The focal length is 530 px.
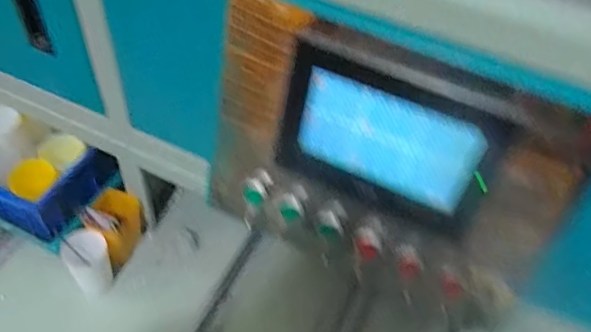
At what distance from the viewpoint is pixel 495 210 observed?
48.7 centimetres

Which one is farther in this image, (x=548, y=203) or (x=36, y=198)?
(x=36, y=198)

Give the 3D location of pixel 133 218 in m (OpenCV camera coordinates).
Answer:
(-0.262, 0.086, 0.859)

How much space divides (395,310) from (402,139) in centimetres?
42.9

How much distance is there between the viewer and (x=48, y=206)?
79.6 cm

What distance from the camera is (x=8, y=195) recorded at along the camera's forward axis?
2.501 ft

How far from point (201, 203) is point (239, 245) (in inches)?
4.85

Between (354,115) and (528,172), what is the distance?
15.7cm

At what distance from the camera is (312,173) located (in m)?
0.53

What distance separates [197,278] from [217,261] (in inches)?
1.62

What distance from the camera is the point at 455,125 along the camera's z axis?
1.466 ft

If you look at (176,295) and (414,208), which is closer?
(414,208)

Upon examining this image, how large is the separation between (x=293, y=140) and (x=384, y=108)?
0.10 meters

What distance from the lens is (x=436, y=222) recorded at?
1.657 feet

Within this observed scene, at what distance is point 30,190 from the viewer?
768mm

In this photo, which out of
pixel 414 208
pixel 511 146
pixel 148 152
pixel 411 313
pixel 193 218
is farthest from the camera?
pixel 193 218

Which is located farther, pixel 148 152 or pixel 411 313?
pixel 411 313

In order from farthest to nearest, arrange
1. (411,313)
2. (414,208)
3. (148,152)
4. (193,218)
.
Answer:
(193,218), (411,313), (148,152), (414,208)

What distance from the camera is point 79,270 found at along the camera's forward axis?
0.80 meters

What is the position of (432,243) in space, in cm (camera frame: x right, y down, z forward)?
(13.6, 7.7, 52.6)

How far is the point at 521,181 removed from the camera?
0.46 meters

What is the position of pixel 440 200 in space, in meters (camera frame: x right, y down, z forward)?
(0.132, 0.031, 0.483)

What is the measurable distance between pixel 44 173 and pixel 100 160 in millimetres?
78
